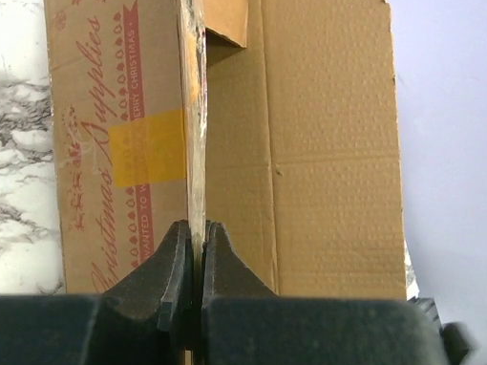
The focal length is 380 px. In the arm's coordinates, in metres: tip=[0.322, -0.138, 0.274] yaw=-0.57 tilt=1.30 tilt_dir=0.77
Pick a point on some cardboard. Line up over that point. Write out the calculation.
Cardboard: at (305, 183)
Going straight down, the gripper lands at: (30, 278)
Offset right in the image ≈ 0.161 m
Offset up in the image ≈ 0.076 m
Image right, in the arm's axes = (cos(yaw), sin(yaw)) = (cos(-0.57), sin(-0.57)) = (0.842, -0.540)
Image up, in the arm's axes = (-sin(yaw), cos(yaw)) = (0.540, 0.842)
Move = offset right * image right + offset up * image up = 0.161 * (0.842, -0.540) + 0.076 * (0.540, 0.842) = (0.177, -0.023) m
New position = tip + move = (0.322, -0.138) + (0.177, -0.023) = (0.499, -0.161) m
Distance to move = sqrt(0.177^2 + (-0.023)^2) = 0.178 m
Lined up before moving (within 0.02 m)? 0.178 >= 0.02, so no
